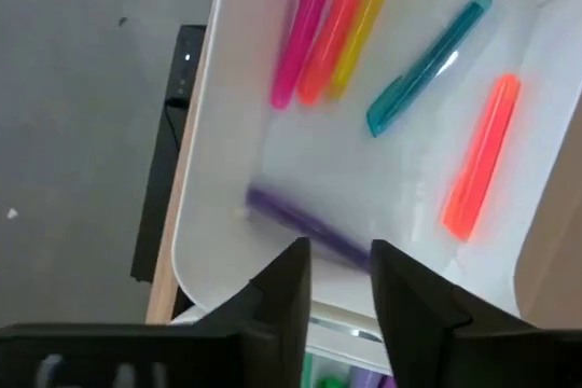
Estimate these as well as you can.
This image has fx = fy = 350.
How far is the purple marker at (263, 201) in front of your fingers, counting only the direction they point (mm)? 85 mm
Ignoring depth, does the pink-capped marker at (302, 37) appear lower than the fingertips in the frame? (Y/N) N
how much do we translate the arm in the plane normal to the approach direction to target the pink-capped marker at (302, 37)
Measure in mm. left 17 mm, up 71 mm
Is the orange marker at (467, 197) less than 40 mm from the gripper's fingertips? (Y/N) N
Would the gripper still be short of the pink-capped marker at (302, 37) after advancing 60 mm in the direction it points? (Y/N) Y
